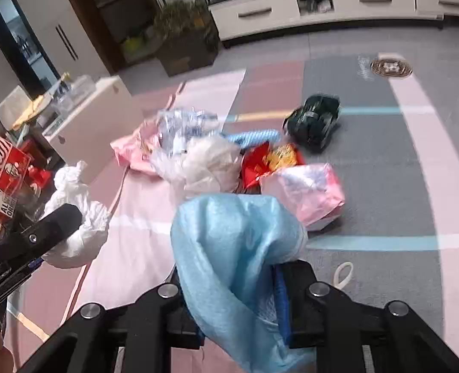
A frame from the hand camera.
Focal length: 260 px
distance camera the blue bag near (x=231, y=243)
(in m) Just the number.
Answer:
0.083
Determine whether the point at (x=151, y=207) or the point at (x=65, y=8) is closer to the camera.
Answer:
point at (x=151, y=207)
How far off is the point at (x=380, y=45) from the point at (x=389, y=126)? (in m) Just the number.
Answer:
1.357
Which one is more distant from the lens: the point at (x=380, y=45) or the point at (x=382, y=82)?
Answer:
point at (x=380, y=45)
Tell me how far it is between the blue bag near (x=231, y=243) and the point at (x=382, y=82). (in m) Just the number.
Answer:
0.418
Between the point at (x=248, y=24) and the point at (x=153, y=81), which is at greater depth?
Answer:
point at (x=153, y=81)
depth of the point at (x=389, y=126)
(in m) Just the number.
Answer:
0.299
